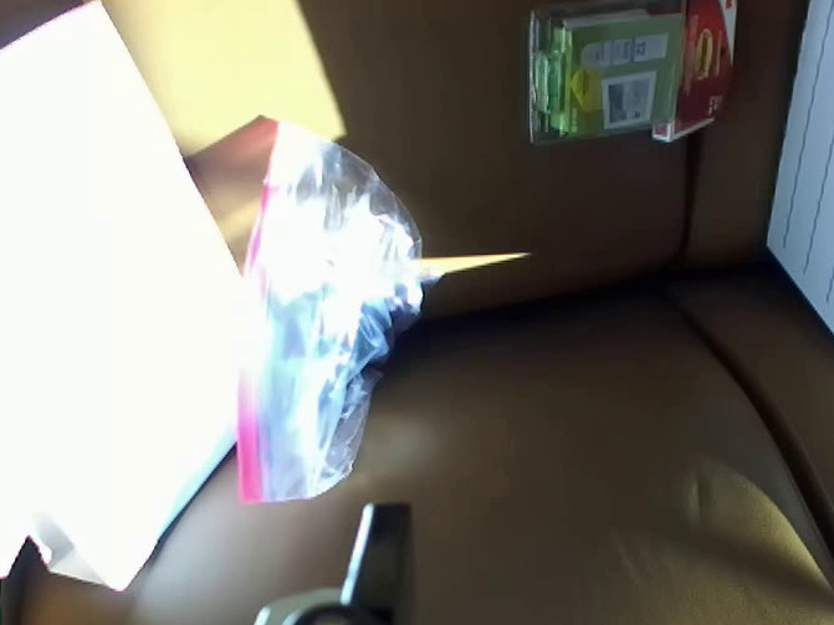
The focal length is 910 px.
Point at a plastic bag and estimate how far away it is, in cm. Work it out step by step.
Location: (337, 246)
Edges: (324, 489), (339, 147)
Size in pixels = √((339 − 324)² + (489 − 147)²) = 342 px
Real size ≈ 24.8 cm
Distance from the camera = focal length × real size ÷ size in pixels = 910 × 24.8 ÷ 342 = 66.0 cm
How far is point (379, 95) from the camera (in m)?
0.641
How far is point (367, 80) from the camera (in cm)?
63.3
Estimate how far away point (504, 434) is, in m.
0.726
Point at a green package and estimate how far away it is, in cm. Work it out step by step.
Location: (603, 45)
Edges: (529, 74), (680, 70)
Size in pixels = √((680 − 529)² + (74 − 70)²) = 151 px
Real size ≈ 11.8 cm
Distance from the camera = focal length × real size ÷ size in pixels = 910 × 11.8 ÷ 151 = 71.1 cm
